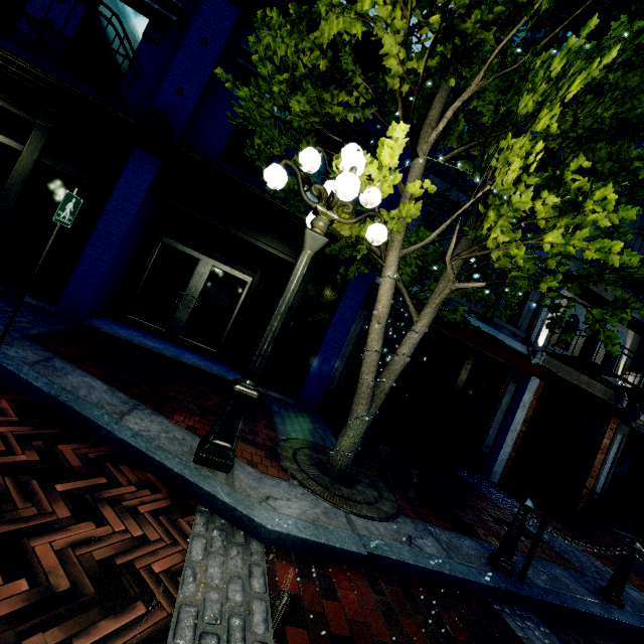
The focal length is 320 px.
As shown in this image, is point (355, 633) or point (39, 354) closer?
point (355, 633)

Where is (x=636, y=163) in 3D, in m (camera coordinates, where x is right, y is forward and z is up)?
(3.62, 3.70, 1.82)

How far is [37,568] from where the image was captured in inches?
69.3

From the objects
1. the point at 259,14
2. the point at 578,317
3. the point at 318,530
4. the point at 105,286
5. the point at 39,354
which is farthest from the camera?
the point at 578,317

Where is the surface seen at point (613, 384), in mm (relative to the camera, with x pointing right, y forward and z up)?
(8524, 9422, -1840)

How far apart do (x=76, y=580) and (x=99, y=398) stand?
219 cm

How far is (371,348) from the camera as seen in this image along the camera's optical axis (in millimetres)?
4316

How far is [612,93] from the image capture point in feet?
12.1

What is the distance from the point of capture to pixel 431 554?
134 inches

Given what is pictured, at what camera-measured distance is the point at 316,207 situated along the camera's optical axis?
3.37 metres

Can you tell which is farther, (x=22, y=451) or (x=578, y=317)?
(x=578, y=317)

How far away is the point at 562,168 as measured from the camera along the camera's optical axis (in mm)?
3195

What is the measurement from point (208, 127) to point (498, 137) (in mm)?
5564

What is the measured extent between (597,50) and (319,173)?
515cm

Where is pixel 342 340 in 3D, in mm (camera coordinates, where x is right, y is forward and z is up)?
(475, 7414, -429)

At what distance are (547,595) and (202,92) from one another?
968 centimetres

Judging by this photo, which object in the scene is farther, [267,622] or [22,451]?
[22,451]

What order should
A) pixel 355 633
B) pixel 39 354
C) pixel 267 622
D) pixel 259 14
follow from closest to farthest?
pixel 267 622, pixel 355 633, pixel 259 14, pixel 39 354

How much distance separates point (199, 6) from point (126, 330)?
6.83 meters

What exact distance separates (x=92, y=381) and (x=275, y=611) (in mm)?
3287

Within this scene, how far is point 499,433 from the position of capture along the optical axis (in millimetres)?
9031

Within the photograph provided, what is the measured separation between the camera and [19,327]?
459 centimetres

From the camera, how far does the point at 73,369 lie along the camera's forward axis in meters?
4.02
